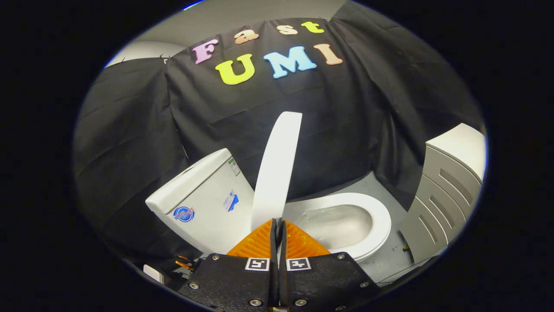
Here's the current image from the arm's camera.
The z-distance from the camera to pixel (316,129) is 1.015 metres.
The z-distance from the camera to pixel (265,60) is 0.853 metres.
The range from the camera to pixel (308,110) is 0.972 metres.
From where the picture was taken, pixel (389,134) is about 0.855 metres away.
Between pixel (316,129) and pixel (257,63), the distance is 0.793 metres.
Of pixel (257,63) and pixel (350,165), the more remote from the camera is pixel (350,165).
Relative to the camera, pixel (374,86) sits at a depth of 0.754 metres.
As the crow flies, pixel (374,86) to pixel (389,134) is 0.444 metres.
